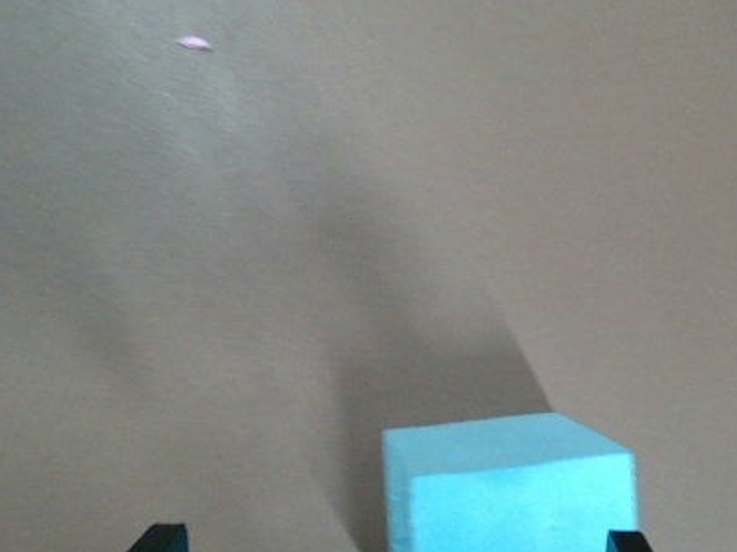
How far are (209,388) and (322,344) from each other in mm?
38

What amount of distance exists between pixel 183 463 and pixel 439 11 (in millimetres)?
171

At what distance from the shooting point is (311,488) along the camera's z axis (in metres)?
0.23

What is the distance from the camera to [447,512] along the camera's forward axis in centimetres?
17.6

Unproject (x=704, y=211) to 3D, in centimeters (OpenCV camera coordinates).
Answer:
(12.3, -2.4, 24.8)

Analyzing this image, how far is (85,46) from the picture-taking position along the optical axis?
0.755ft

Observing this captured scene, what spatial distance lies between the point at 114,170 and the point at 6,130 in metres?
0.03

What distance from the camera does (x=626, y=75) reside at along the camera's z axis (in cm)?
24.6

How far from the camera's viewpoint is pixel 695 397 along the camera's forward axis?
0.811ft

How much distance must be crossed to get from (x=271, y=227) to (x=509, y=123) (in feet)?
0.29

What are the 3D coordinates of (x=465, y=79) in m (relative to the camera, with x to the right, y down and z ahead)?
(0.033, -0.067, 0.241)

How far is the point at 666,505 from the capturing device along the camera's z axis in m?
0.25

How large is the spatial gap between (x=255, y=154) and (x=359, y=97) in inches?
1.53

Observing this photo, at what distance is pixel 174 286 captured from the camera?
9.13 inches

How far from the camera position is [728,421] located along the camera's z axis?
9.77 inches

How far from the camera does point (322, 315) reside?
236 mm

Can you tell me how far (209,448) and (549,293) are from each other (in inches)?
4.91

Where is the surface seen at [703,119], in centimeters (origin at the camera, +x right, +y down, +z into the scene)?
(12.2, -5.7, 24.8)
